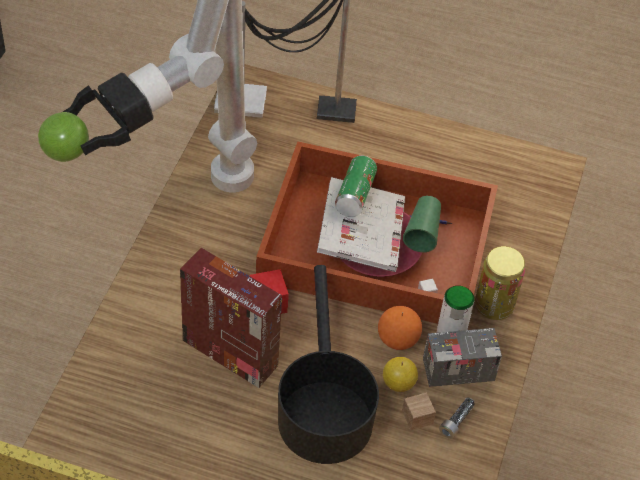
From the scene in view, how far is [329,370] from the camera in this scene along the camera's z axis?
2374 millimetres

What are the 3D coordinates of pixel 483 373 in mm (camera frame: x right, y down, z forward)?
(289, 236, 2402)

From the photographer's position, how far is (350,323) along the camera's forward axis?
249.0 centimetres

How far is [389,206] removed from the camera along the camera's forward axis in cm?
261.0

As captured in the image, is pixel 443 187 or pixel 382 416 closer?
pixel 382 416

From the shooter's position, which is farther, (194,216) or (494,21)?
(494,21)

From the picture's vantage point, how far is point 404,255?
8.462 feet

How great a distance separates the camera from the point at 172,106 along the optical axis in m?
3.772

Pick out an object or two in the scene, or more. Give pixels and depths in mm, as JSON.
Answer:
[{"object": "pot", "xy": [326, 396], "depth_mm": 2383}, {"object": "block", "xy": [418, 411], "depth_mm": 2330}]

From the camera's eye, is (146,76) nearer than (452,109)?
Yes

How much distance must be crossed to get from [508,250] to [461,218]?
23.2 centimetres

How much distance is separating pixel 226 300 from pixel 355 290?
0.317m

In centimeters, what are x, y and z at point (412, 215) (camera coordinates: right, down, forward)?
(17.5, -4.6, 256.4)

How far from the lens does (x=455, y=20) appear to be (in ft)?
13.322

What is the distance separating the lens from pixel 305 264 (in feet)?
8.120

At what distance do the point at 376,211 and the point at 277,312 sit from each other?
0.399 metres

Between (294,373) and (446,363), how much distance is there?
26.5cm

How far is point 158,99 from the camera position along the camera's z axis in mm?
2292
